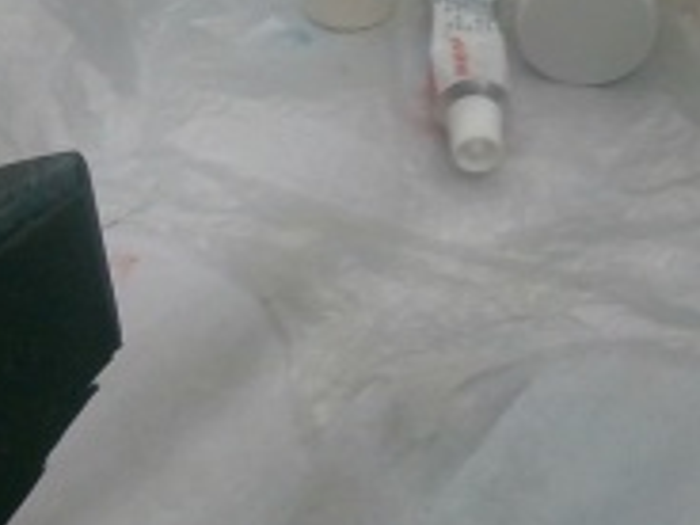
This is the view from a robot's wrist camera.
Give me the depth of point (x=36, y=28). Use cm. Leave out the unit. 26
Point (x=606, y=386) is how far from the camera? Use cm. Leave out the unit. 18
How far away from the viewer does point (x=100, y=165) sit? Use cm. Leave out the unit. 23
